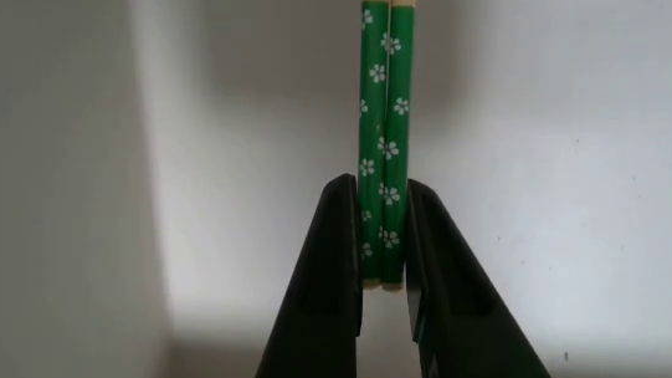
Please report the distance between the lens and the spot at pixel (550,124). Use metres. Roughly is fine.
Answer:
0.17 m
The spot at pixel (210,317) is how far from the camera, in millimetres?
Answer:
210 mm
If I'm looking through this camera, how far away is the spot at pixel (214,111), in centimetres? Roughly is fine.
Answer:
18 cm
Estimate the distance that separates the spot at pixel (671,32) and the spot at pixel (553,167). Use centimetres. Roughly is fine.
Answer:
7 cm
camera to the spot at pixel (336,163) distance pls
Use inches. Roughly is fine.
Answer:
7 in
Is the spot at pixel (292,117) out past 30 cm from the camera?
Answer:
no
